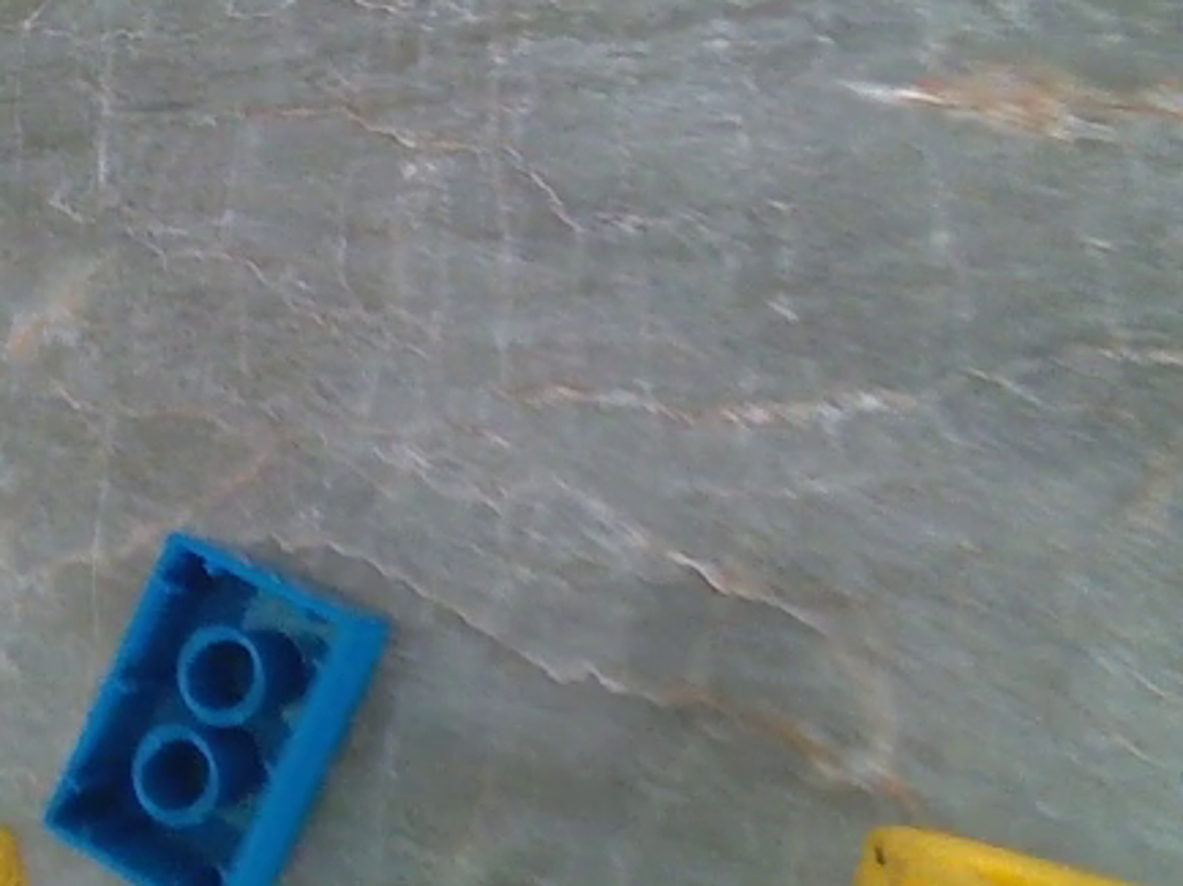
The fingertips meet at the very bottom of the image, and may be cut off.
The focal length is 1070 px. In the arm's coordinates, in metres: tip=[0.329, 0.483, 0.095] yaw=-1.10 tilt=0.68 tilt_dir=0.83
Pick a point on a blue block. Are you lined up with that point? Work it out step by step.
Blue block: at (241, 677)
Going straight down, the gripper lands at: (569, 791)
Offset right in the image ≈ -0.047 m
Offset up in the image ≈ 0.017 m
Image right, in the arm's axes = (cos(yaw), sin(yaw)) = (cos(-1.10), sin(-1.10)) = (0.454, -0.891)
Image up, in the arm's axes = (-sin(yaw), cos(yaw)) = (0.891, 0.454)
Move = offset right · image right + offset up · image up = -0.047 · (0.454, -0.891) + 0.017 · (0.891, 0.454) = (-0.006, 0.050) m
Target = tip + move = (0.329, 0.483) + (-0.006, 0.050) = (0.323, 0.533) m
Distance to move = √((-0.006)² + 0.050²) = 0.050 m
Lined up (within 0.02 m)? 0.050 ≥ 0.02, so no
